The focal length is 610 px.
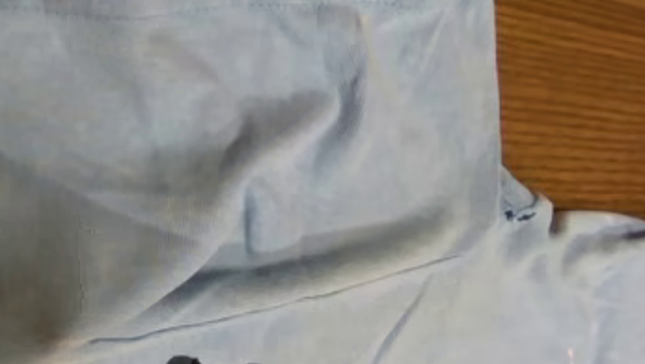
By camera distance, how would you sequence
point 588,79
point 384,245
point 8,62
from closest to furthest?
point 8,62
point 384,245
point 588,79

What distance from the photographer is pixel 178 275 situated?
0.163 m

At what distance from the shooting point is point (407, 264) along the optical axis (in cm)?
21.9

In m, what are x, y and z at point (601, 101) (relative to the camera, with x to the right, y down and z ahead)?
(0.111, -0.033, 0.267)

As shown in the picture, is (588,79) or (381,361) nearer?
(381,361)

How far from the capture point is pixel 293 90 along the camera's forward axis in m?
0.184

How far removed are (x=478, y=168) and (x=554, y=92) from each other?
4.7 cm

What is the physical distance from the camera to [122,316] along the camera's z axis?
0.509 feet

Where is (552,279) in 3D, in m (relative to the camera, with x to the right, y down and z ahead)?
(0.095, 0.041, 0.276)

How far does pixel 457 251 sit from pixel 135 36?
0.141m

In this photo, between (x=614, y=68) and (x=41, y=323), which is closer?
(x=41, y=323)

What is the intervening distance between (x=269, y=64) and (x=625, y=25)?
0.535ft

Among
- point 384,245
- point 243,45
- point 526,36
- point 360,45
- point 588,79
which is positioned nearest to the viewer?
point 243,45

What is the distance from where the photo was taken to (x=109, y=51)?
15.1 cm

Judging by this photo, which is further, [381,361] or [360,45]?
[381,361]

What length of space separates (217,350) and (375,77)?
100 millimetres

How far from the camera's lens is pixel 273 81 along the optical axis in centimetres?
18.0

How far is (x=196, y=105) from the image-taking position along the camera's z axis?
168mm

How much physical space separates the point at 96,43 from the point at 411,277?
138 mm

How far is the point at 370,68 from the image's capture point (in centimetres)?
19.8

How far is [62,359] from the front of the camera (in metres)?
0.151

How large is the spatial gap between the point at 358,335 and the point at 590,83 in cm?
13.7

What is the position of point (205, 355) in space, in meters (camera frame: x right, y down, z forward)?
(-0.037, 0.054, 0.186)
